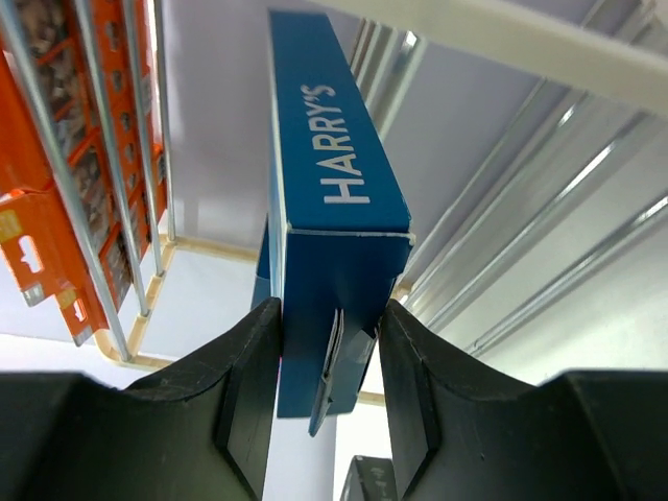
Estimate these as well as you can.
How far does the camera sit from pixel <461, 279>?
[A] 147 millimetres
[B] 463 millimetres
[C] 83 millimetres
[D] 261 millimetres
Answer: B
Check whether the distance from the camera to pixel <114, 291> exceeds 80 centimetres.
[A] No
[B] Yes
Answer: A
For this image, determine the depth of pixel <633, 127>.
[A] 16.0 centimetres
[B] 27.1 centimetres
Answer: B
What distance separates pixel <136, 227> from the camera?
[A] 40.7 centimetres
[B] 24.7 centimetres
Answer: A
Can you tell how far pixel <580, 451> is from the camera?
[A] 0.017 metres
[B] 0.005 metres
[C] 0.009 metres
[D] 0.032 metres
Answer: D
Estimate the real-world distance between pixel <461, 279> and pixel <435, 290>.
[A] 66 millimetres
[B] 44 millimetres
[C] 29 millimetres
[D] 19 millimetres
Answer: A
